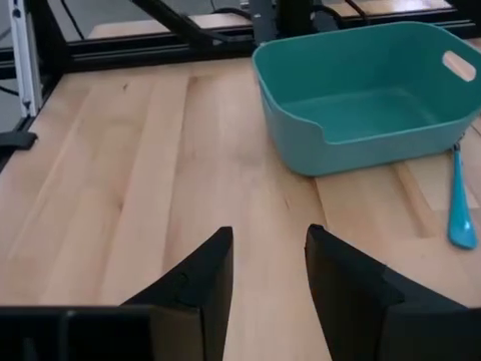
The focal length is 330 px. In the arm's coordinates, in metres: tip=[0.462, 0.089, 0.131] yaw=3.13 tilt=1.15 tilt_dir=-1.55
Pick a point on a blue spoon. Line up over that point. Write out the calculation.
Blue spoon: pixel (458, 206)
Spot straight below the gripper: below the image
Gap right in the image ≈ 0.164 m
Gap up in the image ≈ 0.118 m
Image right, in the arm's axes = (cos(yaw), sin(yaw)) = (cos(3.13), sin(3.13)) = (-1.000, 0.012)
Image up, in the arm's axes = (-sin(yaw), cos(yaw)) = (-0.012, -1.000)
Move = gap right × image right + gap up × image up = 0.164 × (-1.000, 0.012) + 0.118 × (-0.012, -1.000) = (-0.165, -0.116) m
Target = tip + move = (0.462, 0.089) + (-0.165, -0.116) = (0.297, -0.027) m
Distance to move = √((-0.165)² + (-0.116)²) = 0.202 m
Lined up before the move (within 0.02 m)? 0.202 ≥ 0.02, so no
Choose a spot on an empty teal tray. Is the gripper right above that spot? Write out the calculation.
Empty teal tray: pixel (380, 90)
Spot straight below the gripper: below the image
Gap right in the image ≈ 0.146 m
Gap up in the image ≈ 0.292 m
Image right, in the arm's axes = (cos(yaw), sin(yaw)) = (cos(3.13), sin(3.13)) = (-1.000, 0.012)
Image up, in the arm's axes = (-sin(yaw), cos(yaw)) = (-0.012, -1.000)
Move = gap right × image right + gap up × image up = 0.146 × (-1.000, 0.012) + 0.292 × (-0.012, -1.000) = (-0.150, -0.290) m
Target = tip + move = (0.462, 0.089) + (-0.150, -0.290) = (0.312, -0.201) m
Distance to move = √((-0.150)² + (-0.290)²) = 0.326 m
Lined up (within 0.02 m)? 0.326 ≥ 0.02, so no
